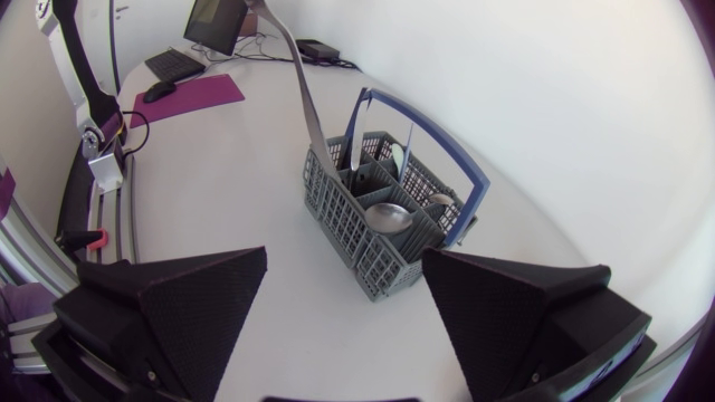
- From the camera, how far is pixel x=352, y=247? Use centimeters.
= 32.6
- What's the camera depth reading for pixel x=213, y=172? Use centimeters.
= 43.8
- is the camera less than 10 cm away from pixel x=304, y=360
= no
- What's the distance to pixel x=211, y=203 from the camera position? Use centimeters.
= 38.5
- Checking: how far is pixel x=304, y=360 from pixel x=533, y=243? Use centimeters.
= 55.4
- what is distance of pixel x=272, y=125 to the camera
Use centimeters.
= 58.6
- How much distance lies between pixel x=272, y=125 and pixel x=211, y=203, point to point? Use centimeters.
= 27.2
